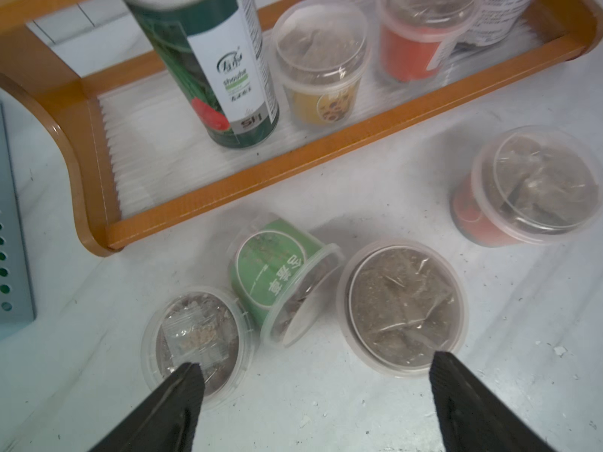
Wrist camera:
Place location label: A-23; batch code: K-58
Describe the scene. Several small plastic cups with clear lids sit on a pale marbled surface, and a green one is tipped over. Behind them, a wooden-edged shelf holds more cups and a dark green container. Two dark gripper fingers show at the bottom edge.
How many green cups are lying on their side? There is one green cup lying on its side.
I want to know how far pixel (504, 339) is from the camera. About 0.199 m.
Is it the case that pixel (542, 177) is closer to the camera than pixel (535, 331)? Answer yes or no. Yes.
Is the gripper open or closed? The gripper is open.
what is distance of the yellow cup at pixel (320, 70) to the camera About 0.179 m.
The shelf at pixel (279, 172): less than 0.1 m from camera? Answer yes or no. No.
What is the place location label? A-23
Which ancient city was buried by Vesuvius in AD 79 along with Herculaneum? Pompeii
